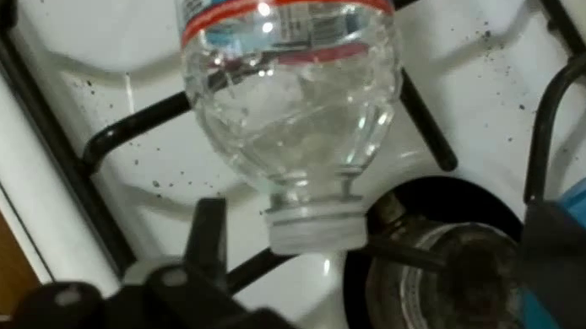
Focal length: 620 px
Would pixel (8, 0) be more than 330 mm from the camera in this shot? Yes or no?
No.
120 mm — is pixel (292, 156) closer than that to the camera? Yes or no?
No.
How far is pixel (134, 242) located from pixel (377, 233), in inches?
About 4.1 in.
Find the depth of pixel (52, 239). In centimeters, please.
20.1 cm, roughly.
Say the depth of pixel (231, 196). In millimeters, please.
Somewhere near 247 mm.
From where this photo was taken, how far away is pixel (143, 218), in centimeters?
23.3 cm or so.
